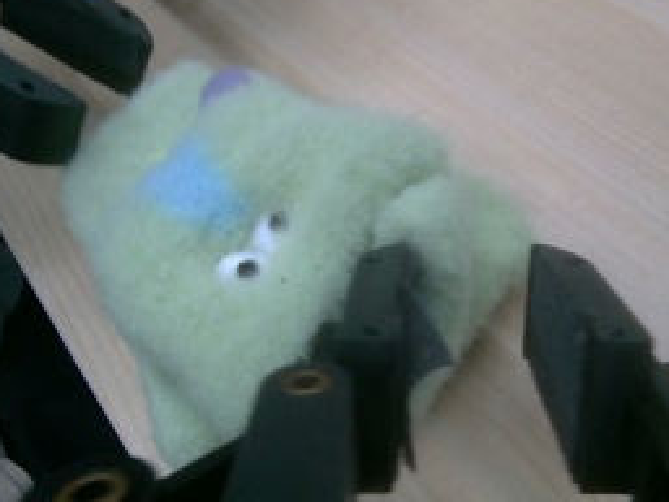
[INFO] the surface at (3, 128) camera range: 6 inches.
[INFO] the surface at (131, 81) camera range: 7 inches.
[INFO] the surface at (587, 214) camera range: 5 inches.
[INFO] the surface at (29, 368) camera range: 11 inches.
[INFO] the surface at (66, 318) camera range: 7 inches.
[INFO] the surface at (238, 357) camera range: 4 inches.
